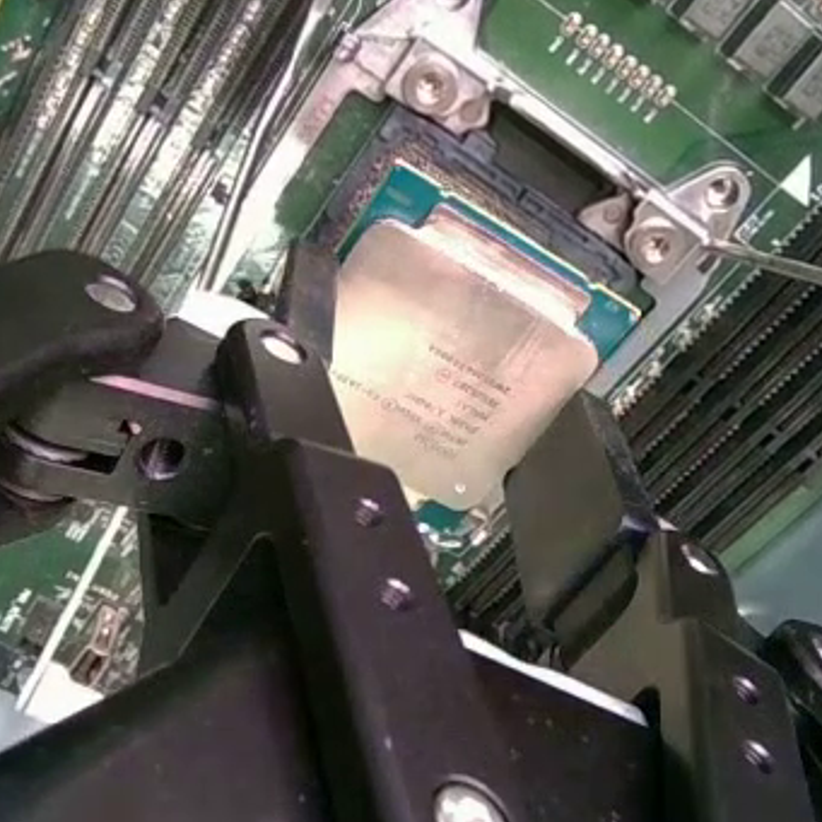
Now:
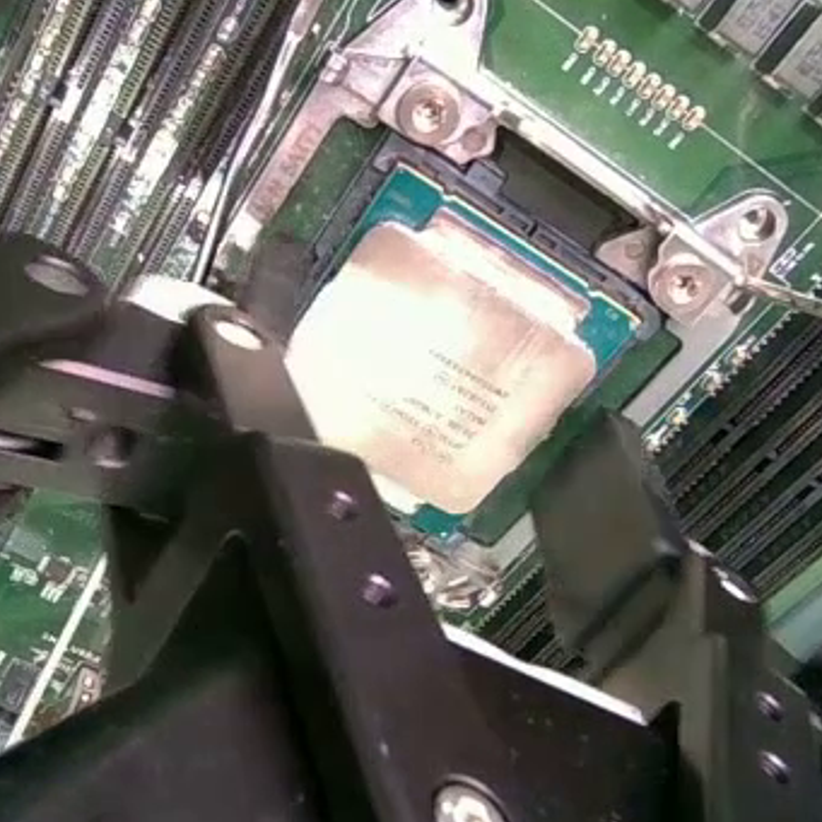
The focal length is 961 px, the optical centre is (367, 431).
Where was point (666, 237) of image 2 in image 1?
[640, 202]
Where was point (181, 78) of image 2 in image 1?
[211, 54]
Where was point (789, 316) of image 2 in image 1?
[752, 278]
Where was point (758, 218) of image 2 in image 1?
[723, 187]
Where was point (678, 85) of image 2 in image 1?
[652, 66]
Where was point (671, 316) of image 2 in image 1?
[645, 276]
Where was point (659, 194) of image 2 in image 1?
[635, 164]
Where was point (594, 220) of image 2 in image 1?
[577, 187]
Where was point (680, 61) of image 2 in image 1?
[654, 44]
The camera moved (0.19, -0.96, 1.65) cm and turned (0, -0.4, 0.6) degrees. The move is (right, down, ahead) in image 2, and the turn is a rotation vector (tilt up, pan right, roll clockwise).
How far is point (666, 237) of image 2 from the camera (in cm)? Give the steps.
Match in image 1: (640, 202)
Lens distortion: small
With the camera's turn undone = (640, 202) rotated by (0, 0.4, -0.6) degrees = (645, 199)
Shift in y = 199 - 237 = -38 px
Pixels from centre = 199 - 431 = -232 px
Depth = (focal length · move down - pixels from centre · move ahead) / shift = (961 · (-0.96) - (-232) · 1.65) / (-38) = (-922.56 - (-382.8)) / (-38) = -539.76 / (-38) = 14.2 cm
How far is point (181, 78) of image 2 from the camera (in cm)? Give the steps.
Match in image 1: (211, 54)
Lens distortion: small
With the camera's turn undone = (211, 54) rotated by (0, 0.4, -0.6) degrees = (214, 56)
Shift in x = 214 - 181 = 33 px
Pixels from centre = 214 - 367 = -153 px
Depth = (focal length · move right - pixels from centre · move ahead) / shift = (961 · 0.19 - (-153) · 1.65) / 33 = (182.59 - (-252.45)) / 33 = 435.04 / 33 = 13.2 cm
